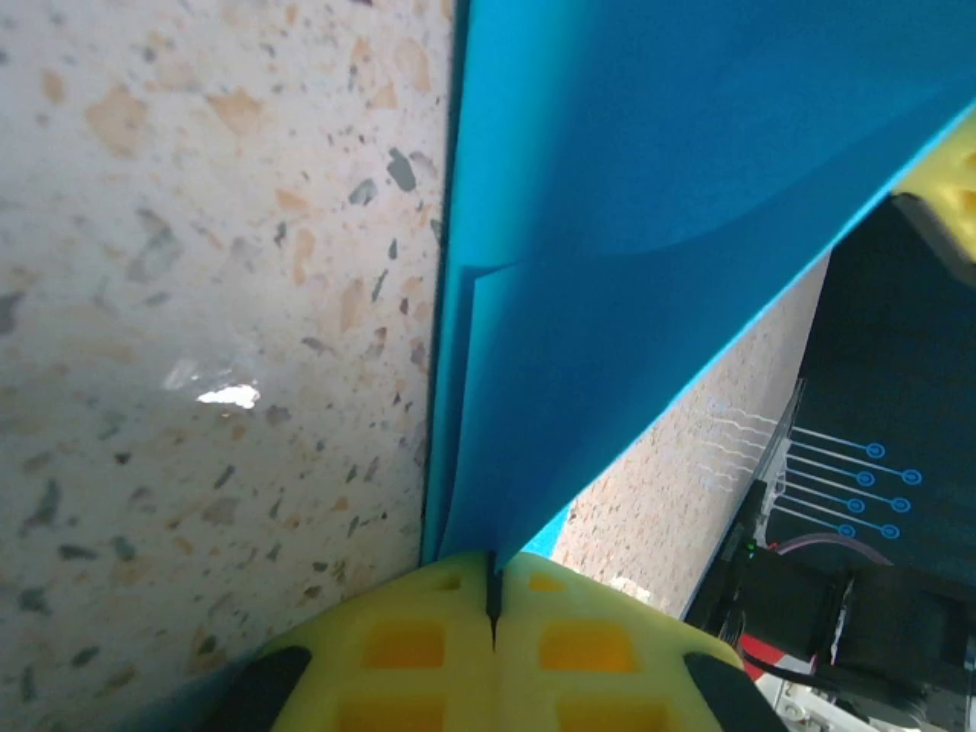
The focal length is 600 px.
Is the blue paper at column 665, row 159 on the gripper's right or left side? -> Right.
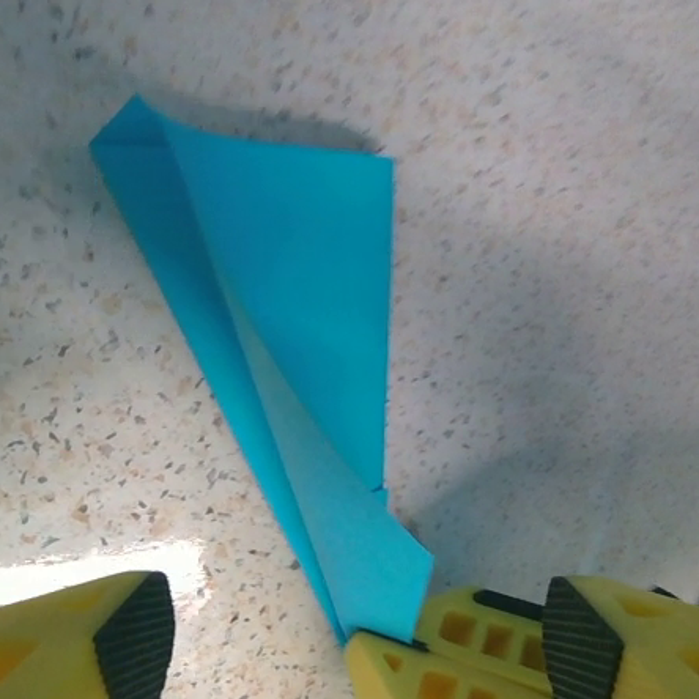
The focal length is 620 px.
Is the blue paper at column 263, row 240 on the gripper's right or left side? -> Left.
